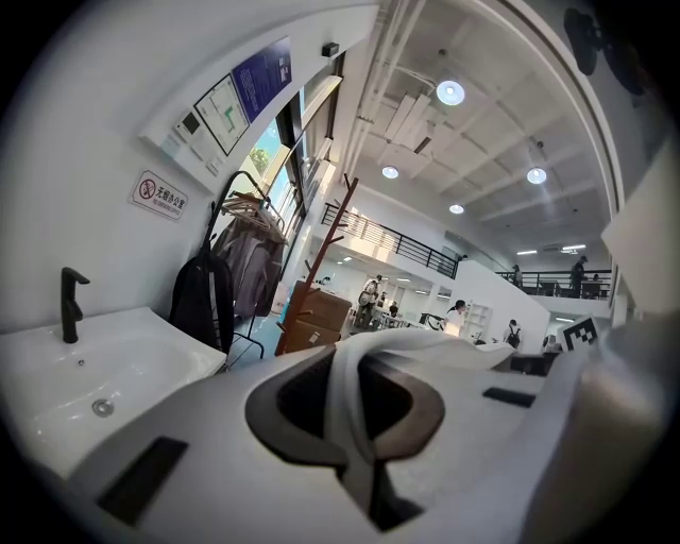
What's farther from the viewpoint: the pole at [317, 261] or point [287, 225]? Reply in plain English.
Seen from the camera, of the pole at [317, 261] and point [287, 225] the further one is point [287, 225].
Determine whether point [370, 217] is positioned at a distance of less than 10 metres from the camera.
Yes.
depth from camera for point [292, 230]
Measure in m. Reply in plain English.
In this image, the depth of point [292, 230] is roughly 3.8 metres.
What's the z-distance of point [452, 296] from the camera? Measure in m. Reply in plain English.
Relative to the camera, point [452, 296] sits at a depth of 5.7 metres.
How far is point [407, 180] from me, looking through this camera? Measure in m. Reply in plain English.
Measured from the camera, point [407, 180] is 5.5 metres away.
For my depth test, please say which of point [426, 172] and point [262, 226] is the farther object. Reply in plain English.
In this photo, of point [426, 172] and point [262, 226], the more distant one is point [426, 172].
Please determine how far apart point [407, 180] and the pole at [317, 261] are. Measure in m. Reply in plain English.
The Euclidean distance from point [407, 180] to the pole at [317, 261] measures 6.5 metres.
